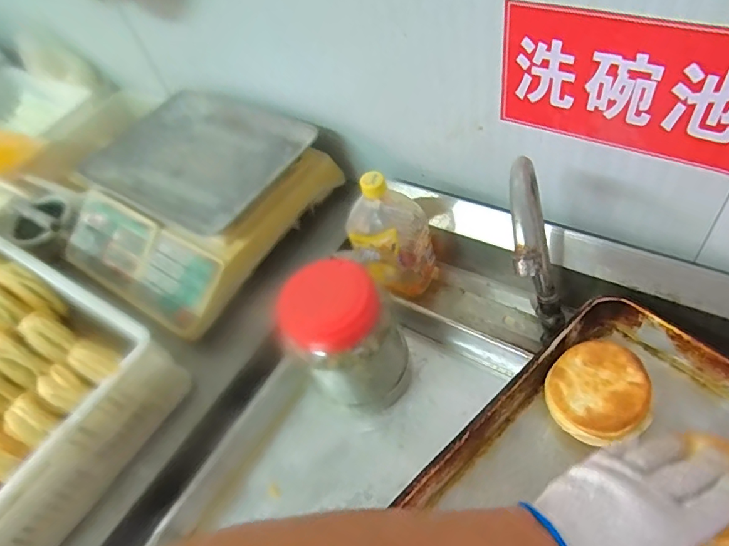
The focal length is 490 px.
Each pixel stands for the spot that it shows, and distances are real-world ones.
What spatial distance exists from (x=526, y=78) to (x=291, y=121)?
40.5 centimetres

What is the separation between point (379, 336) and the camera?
52.9 centimetres

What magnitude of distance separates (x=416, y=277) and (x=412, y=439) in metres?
0.219

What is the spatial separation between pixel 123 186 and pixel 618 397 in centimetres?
81.5

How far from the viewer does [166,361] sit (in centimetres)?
63.0

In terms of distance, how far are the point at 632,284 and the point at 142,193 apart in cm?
74.3

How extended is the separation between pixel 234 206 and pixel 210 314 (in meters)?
0.163

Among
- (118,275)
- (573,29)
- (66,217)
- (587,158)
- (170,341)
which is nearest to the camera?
(573,29)

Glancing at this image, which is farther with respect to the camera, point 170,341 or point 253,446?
point 170,341

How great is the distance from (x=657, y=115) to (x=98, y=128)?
43.67 inches

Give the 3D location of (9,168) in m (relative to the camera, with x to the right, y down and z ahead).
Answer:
(-0.726, -0.215, 1.069)

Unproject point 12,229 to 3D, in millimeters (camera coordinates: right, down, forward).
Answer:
(-640, -79, 948)

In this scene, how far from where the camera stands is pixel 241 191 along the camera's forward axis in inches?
30.23

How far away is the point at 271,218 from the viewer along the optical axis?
0.759 meters

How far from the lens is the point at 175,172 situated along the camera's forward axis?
2.743ft

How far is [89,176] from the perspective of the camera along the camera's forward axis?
91.5 centimetres

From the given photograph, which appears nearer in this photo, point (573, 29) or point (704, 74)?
point (704, 74)

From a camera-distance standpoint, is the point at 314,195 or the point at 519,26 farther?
the point at 314,195

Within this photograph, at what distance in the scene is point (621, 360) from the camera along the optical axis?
0.508 m

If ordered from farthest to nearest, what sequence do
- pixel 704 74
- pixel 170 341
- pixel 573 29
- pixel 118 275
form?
pixel 118 275 → pixel 170 341 → pixel 573 29 → pixel 704 74

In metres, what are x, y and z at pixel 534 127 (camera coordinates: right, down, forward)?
(0.204, -0.175, 0.573)

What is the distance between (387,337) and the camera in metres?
0.538

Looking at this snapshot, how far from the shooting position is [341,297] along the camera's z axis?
0.539 m
